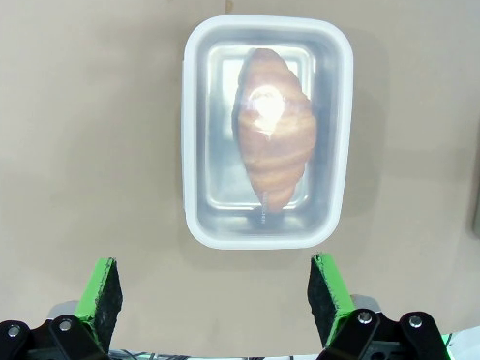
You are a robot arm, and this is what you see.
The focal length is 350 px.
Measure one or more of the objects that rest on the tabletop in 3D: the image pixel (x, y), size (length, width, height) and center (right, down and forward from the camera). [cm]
1. clear plastic lidded container: [267, 101]; [19.8, 13.9, 5.3]; [2.2, -3.9, 30.4] cm

